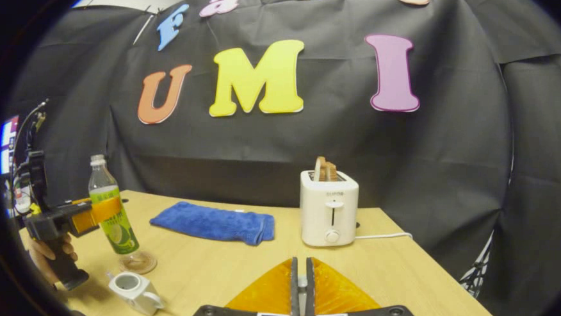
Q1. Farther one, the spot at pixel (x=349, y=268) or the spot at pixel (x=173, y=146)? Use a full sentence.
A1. Of the spot at pixel (x=349, y=268) and the spot at pixel (x=173, y=146), the one with the larger depth is the spot at pixel (x=173, y=146).

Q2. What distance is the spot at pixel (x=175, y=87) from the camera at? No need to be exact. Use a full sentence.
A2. The spot at pixel (x=175, y=87) has a depth from the camera of 79 centimetres.

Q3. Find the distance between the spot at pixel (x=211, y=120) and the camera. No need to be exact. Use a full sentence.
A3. The depth of the spot at pixel (x=211, y=120) is 73 centimetres.

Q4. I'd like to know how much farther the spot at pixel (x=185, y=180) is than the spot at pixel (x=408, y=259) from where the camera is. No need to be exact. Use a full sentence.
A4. The depth gap between the spot at pixel (x=408, y=259) and the farther spot at pixel (x=185, y=180) is 46 centimetres.

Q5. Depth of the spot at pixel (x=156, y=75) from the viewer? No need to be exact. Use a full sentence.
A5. From where the picture was taken, the spot at pixel (x=156, y=75) is about 83 centimetres away.

